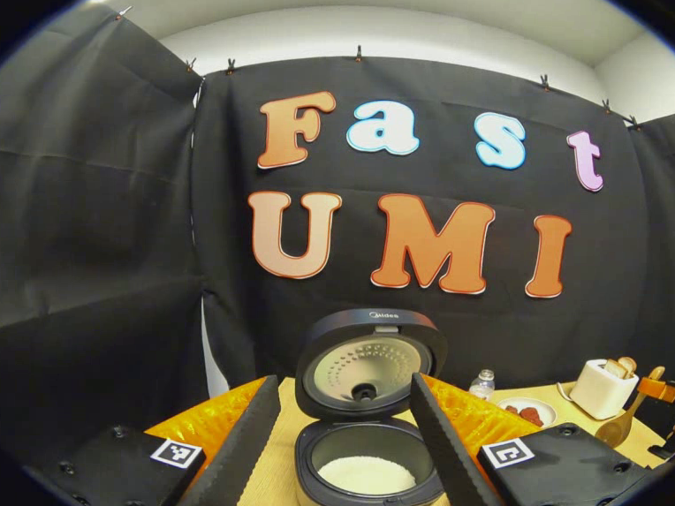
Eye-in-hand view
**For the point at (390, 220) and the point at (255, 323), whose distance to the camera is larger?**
The point at (255, 323).

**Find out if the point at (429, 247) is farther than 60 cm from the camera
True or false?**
True.

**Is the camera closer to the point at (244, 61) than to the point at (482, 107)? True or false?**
False.

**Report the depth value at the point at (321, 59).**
About 87.0 cm.

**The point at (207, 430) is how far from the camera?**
About 8.2 cm.

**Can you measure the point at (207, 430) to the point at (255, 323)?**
About 101.6 cm.

